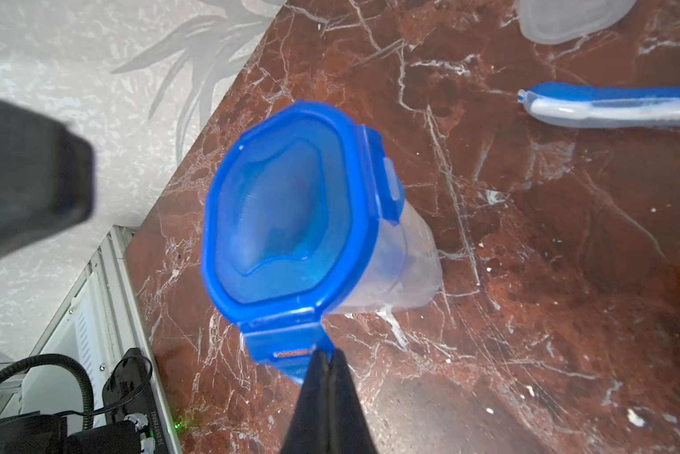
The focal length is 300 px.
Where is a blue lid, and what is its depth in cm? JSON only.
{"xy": [298, 199], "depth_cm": 11.2}
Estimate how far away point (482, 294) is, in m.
0.195
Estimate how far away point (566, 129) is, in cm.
19.8
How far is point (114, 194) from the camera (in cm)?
47.9
